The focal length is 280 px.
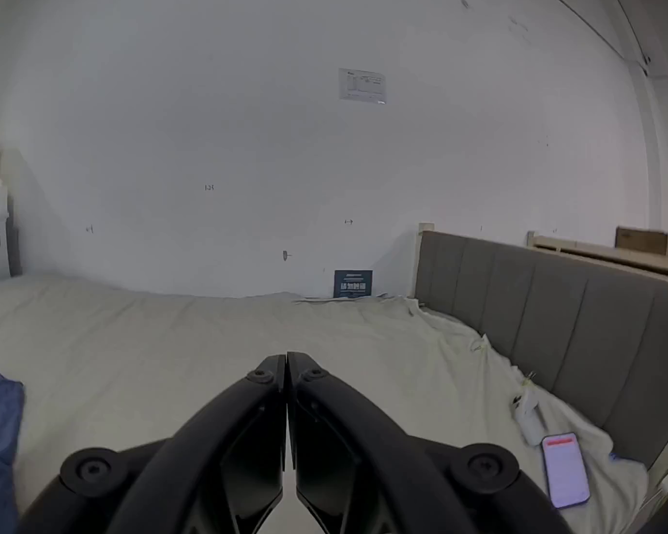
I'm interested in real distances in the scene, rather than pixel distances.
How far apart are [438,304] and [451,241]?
0.764 feet

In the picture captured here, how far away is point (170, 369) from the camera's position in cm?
51.7

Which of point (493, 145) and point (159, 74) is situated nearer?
point (159, 74)

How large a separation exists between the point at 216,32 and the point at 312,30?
1.536ft

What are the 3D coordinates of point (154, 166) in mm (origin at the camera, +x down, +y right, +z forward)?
(-433, -780, 967)

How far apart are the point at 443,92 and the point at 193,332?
4.922ft

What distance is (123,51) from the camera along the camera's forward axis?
78.5 cm

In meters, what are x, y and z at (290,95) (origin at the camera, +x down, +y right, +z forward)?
(-0.740, -0.171, 1.023)

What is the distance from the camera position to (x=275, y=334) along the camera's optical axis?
2.530 feet

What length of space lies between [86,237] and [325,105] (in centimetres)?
130.6

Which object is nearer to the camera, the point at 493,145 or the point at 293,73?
the point at 293,73

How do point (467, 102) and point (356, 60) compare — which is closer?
point (356, 60)

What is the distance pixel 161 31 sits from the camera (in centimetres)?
81.0

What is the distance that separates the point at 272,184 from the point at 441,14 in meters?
1.404

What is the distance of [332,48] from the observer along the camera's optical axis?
100.4cm

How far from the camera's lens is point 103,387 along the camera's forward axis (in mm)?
386

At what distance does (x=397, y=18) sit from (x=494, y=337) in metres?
1.498

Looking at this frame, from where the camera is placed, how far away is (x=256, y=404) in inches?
2.86

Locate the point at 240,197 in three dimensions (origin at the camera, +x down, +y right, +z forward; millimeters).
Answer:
(-291, -387, 1075)

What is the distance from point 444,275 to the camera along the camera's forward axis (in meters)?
0.959

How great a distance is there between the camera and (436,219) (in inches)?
49.87
